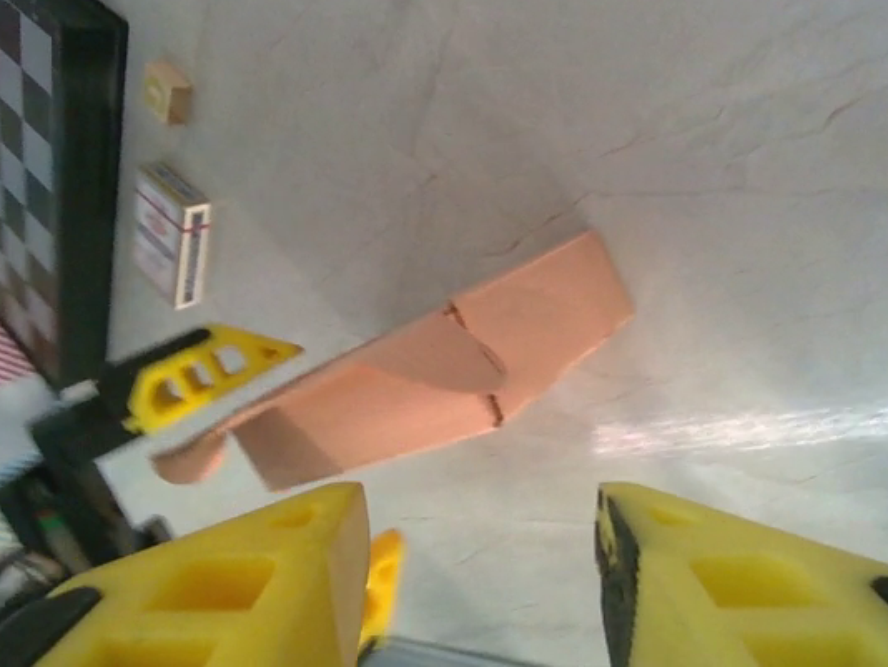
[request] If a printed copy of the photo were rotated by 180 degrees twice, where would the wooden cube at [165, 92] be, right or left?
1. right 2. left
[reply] 2. left
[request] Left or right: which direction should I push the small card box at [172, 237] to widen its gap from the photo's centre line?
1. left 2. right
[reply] 1. left
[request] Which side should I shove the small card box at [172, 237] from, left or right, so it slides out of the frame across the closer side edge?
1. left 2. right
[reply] 2. right
